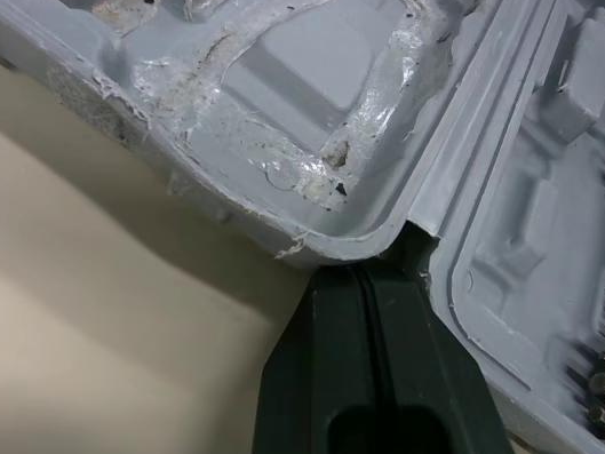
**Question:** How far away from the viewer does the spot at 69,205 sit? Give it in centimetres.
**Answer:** 8.8 centimetres.

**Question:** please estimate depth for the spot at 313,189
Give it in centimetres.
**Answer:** 10.1 centimetres.

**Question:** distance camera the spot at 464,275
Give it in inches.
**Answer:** 3.5 inches.

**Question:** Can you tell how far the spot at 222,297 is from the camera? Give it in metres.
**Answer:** 0.093 metres.

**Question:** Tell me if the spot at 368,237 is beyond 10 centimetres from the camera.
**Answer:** No.

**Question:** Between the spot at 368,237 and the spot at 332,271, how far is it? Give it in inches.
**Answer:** 0.4 inches.

